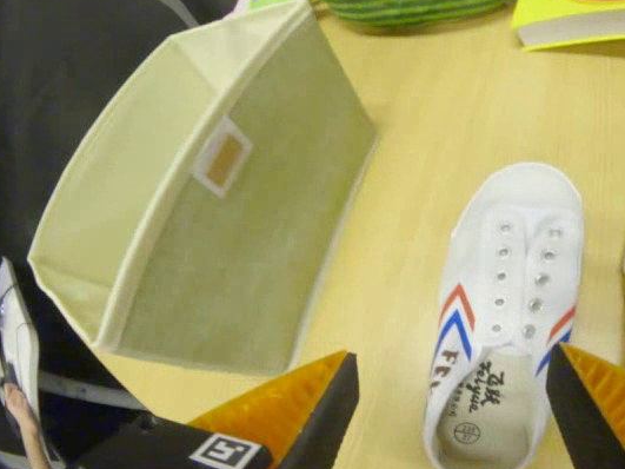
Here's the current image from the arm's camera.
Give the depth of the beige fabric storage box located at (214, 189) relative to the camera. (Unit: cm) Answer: Roughly 21.5 centimetres
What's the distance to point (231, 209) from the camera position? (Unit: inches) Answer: Roughly 9.0 inches
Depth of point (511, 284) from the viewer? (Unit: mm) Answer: Roughly 193 millimetres
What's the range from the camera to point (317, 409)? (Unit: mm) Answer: Roughly 109 millimetres
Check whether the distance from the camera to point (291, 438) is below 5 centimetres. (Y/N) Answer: N
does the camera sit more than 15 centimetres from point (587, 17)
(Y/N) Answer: Y
